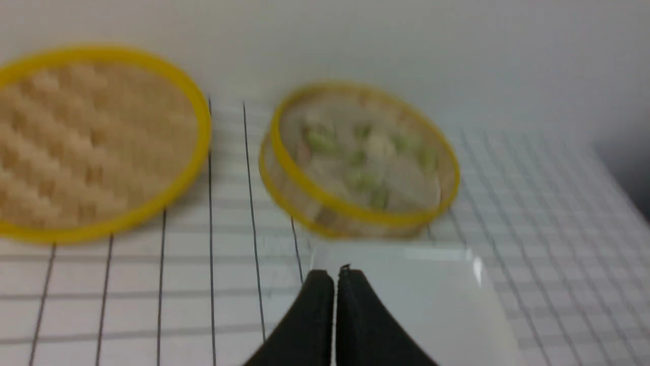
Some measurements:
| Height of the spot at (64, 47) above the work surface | 2 inches |
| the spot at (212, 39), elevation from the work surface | 4 inches |
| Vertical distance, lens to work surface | 16 inches |
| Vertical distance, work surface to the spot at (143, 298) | 0 inches |
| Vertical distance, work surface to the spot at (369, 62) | 4 inches |
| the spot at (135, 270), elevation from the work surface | 0 inches |
